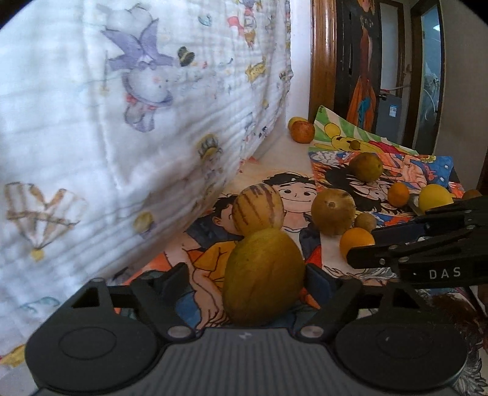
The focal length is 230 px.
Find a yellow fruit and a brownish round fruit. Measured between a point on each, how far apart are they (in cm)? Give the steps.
Yellow fruit: pixel (265, 270), depth ≈ 12.0 cm
Brownish round fruit: pixel (332, 206), depth ≈ 21.4 cm
Difference in the image plane ≈ 8.4 cm
Depth difference = 21.4 - 12.0 = 9.4 cm
Total distance = sqrt(difference in the image plane^2 + depth difference^2) = sqrt(8.4^2 + 9.4^2) = 12.6 cm
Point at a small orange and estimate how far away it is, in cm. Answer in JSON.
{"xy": [356, 237], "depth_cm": 18.4}
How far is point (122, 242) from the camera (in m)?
0.109
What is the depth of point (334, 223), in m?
0.211
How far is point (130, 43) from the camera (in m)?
0.077
